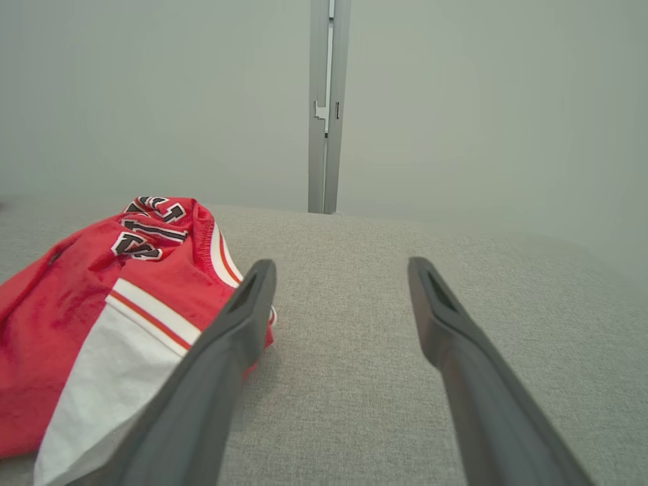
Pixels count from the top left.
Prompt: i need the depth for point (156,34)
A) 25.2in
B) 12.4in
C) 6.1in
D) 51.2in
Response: A

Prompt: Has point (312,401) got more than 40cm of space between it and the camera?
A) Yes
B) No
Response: B

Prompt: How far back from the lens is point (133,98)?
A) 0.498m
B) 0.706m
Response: B

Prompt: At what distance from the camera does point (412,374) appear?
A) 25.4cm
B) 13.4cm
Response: A

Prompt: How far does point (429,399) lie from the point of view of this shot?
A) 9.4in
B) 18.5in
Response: A

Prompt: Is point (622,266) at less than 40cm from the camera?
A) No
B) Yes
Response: A

